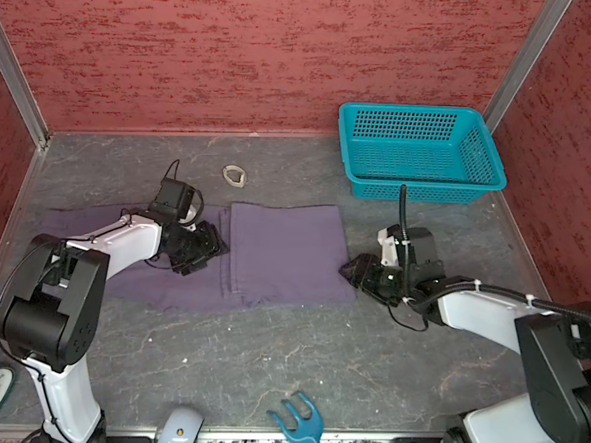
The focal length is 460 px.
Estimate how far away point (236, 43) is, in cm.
104.6
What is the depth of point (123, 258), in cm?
61.7
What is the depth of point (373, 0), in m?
0.969
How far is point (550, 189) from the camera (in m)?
1.010
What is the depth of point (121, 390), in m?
0.827
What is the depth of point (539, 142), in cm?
104.0
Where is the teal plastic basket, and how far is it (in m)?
(447, 155), 1.229 m
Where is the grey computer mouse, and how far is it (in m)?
(178, 432), 0.696 m
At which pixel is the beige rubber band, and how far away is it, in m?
(242, 182), 1.114 m
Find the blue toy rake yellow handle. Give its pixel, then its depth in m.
(308, 432), 0.767 m
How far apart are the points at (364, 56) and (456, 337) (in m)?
0.634
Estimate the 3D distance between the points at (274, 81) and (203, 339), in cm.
62.1
